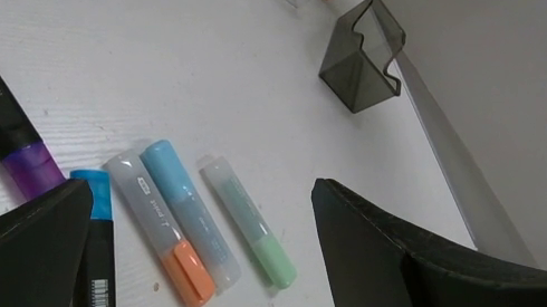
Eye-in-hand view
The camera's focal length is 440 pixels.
[INFO] width across the blue cap at x=161, y=160: 2 cm
[INFO] the blue cap at x=161, y=160 max extent: 4 cm
[INFO] estimated depth of the blue cap at x=161, y=160: 31 cm
